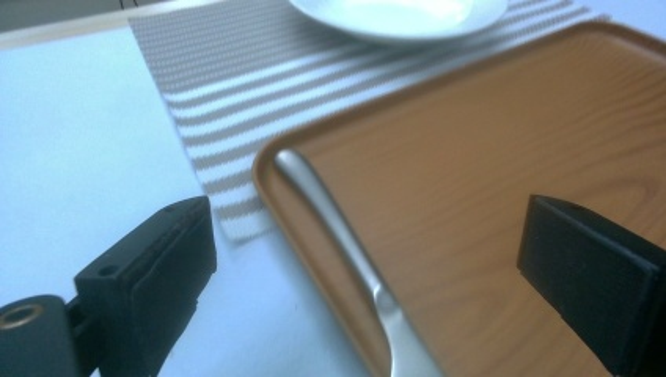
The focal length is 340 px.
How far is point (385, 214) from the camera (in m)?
0.191
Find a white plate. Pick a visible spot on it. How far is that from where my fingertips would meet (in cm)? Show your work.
Where the fingertips would meet: at (362, 211), depth ≈ 11.4 cm
White plate: at (387, 21), depth ≈ 33.5 cm
Ahead = object depth - fingertip depth = 33.5 - 11.4 = 22.1 cm
Right of the fingertips ≈ 4.4 cm
Down from the fingertips ≈ -17.3 cm
Distance = sqrt(ahead^2 + right^2 + down^2) = sqrt(22.1^2 + 4.4^2 + (-17.3)^2) = 28.4 cm
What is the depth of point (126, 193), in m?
0.198
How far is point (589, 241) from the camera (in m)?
0.071
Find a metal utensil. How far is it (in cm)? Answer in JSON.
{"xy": [412, 362], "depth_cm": 14.3}
